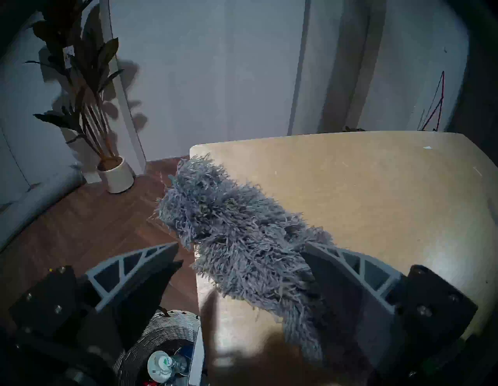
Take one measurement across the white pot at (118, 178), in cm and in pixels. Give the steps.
True size ≈ 21.8 cm
Edges: (103, 183), (130, 169)
Size in the image = sqrt((130 - 103)^2 + (183 - 169)^2) = 30 px
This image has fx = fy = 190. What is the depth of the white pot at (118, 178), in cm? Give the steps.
Depth = focal length * true size / size in the image = 190 * 21.8 / 30 = 138.1 cm
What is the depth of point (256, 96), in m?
1.406
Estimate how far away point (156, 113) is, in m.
1.450
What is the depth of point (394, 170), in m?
0.365
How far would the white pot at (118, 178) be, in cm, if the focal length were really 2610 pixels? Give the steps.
Depth = focal length * true size / size in the image = 2610 * 21.8 / 30 = 1896.6 cm
